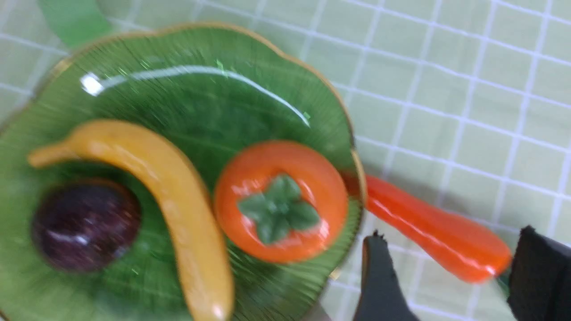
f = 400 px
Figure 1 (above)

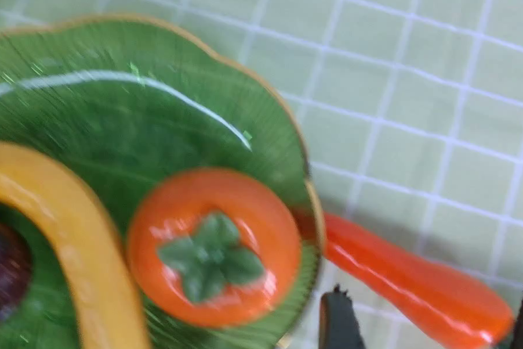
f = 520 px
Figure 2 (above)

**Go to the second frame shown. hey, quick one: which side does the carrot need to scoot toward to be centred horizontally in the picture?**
left

